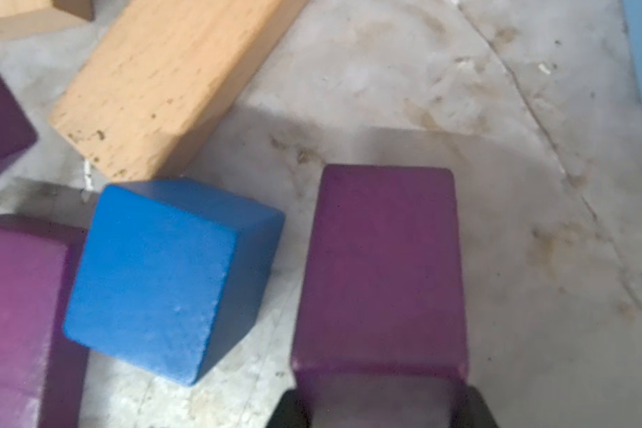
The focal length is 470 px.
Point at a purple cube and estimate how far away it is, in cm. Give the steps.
Location: (379, 342)
Edge pixels: (299, 306), (465, 312)
Size in the image = sqrt((465 - 299)**2 + (312 - 306)**2) = 166 px
True size ~ 2.9 cm
Depth = focal length * true size / size in the image = 470 * 2.9 / 166 = 8.2 cm
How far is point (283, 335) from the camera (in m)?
0.119
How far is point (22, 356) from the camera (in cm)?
11.1
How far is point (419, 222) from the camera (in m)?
0.096
